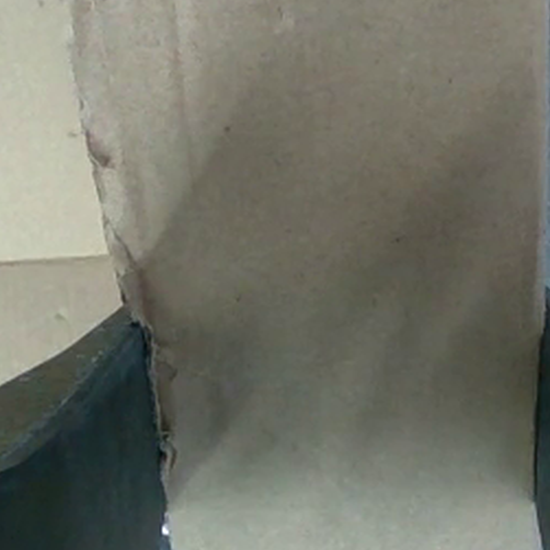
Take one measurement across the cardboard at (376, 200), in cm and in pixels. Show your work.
Physical size ~ 5.7 cm
Edge pixels: (101, 200), (542, 200)
Apparent size = 542 - 101 = 441 px
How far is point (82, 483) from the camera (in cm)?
8.6
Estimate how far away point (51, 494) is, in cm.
7.8
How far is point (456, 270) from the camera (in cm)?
11.6
